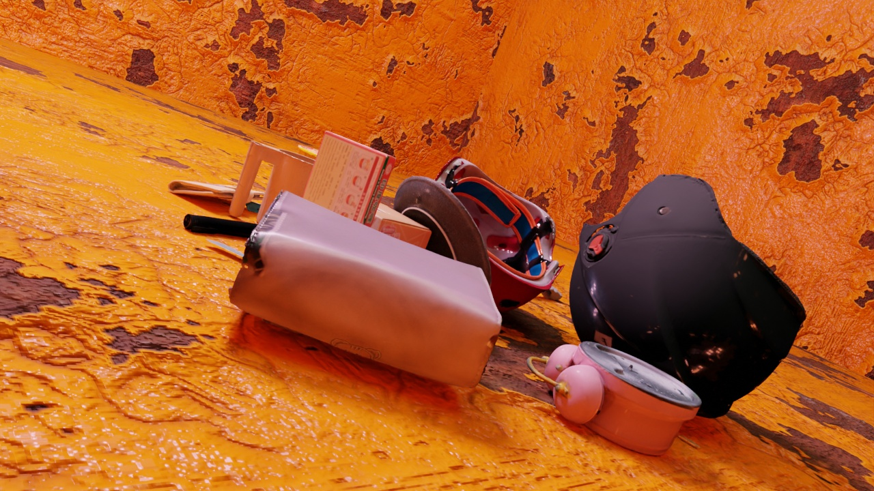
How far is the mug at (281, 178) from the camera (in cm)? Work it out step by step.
Endpoints: (281, 150), (257, 221)
Real size ≈ 10.3 cm
Size in the image = √((281 − 257)² + (221 − 150)²) = 75 px
Focal length ≈ 630 px
Distance = focal length × real size ÷ size in the image = 630 × 10.3 ÷ 75 = 86.5 cm
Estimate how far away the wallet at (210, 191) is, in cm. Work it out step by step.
Endpoints: (167, 186), (263, 197)
Real size ≈ 13.3 cm
Size in the image = √((263 − 167)² + (197 − 186)²) = 97 px
Distance = focal length × real size ÷ size in the image = 630 × 13.3 ÷ 97 = 86.4 cm
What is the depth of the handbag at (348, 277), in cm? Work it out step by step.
Endpoints: (244, 244), (494, 344)
Real size ≈ 22.0 cm
Size in the image = √((494 − 244)² + (344 − 244)²) = 269 px
Distance = focal length × real size ÷ size in the image = 630 × 22.0 ÷ 269 = 51.5 cm
